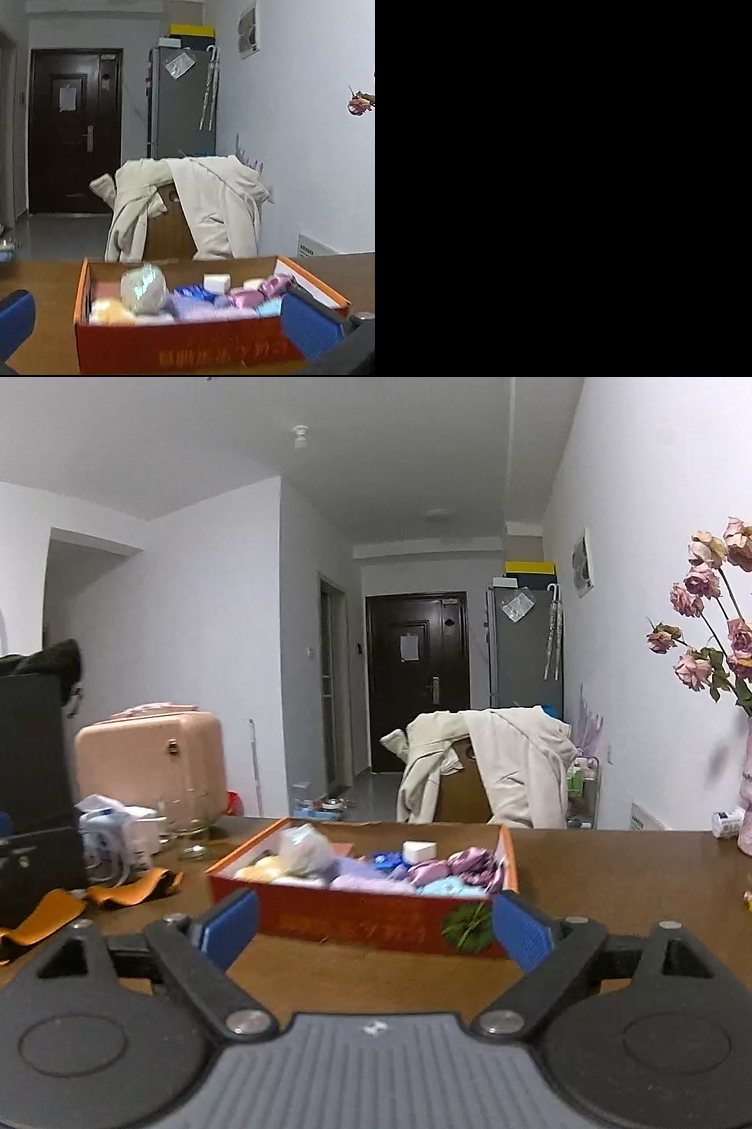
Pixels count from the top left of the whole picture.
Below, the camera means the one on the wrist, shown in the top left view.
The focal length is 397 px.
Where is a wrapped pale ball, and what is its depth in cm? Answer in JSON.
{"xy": [143, 289], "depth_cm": 46.2}
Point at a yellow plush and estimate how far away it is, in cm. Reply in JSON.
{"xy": [107, 310], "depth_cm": 45.2}
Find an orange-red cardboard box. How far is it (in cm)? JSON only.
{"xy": [188, 348], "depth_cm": 40.5}
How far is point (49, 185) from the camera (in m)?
4.788
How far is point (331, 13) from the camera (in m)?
1.378
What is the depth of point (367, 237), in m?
1.237
